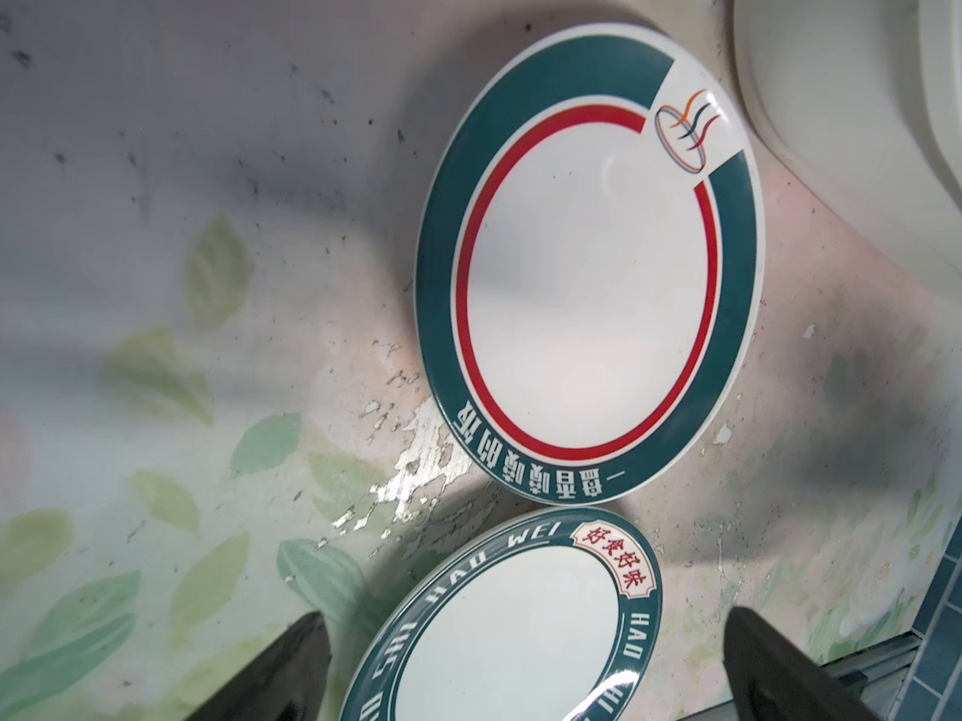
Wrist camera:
1. Are the gripper fingertips closer than 20 cm to the lettered plate seen at column 590, row 261?
A) Yes B) No
A)
